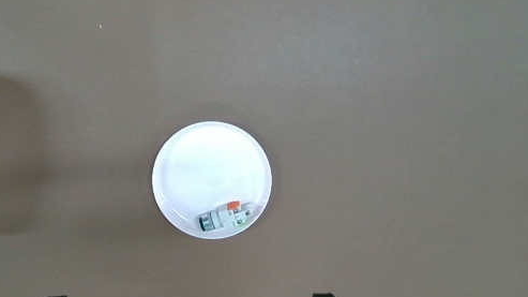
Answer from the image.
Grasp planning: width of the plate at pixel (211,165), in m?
0.185 meters
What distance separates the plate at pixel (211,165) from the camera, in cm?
65.4 centimeters
